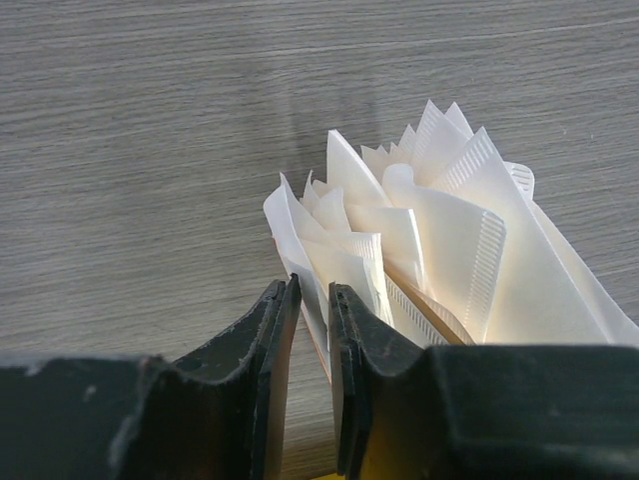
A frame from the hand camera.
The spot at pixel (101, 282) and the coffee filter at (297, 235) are 151 mm apart.
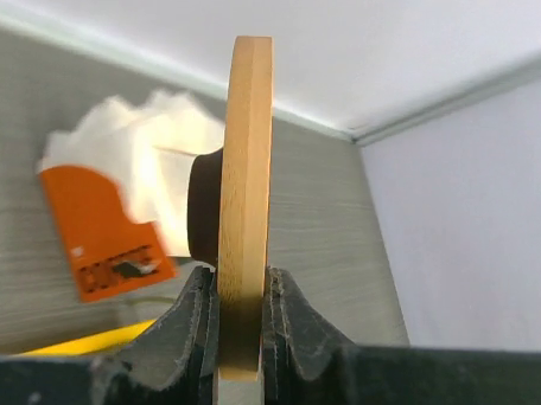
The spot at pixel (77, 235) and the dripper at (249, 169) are 338 mm apart.
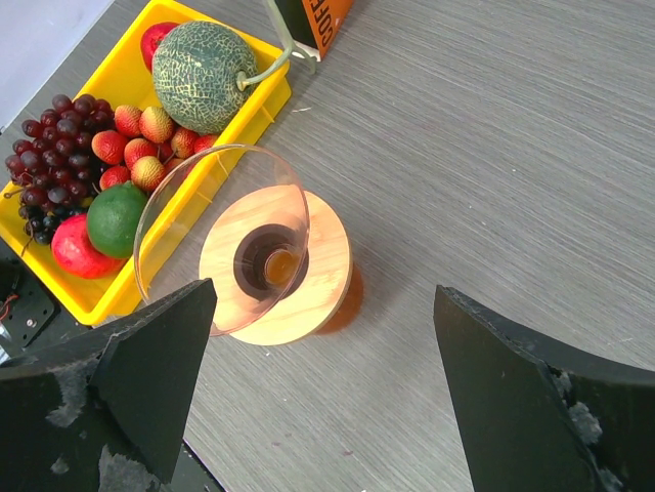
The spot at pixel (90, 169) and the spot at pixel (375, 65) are 374 mm apart.
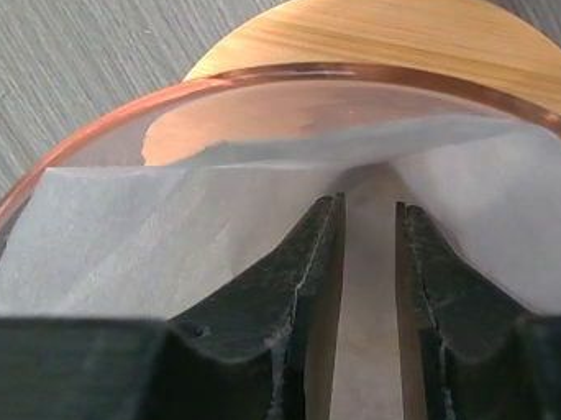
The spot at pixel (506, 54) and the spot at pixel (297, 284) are 72 mm apart.
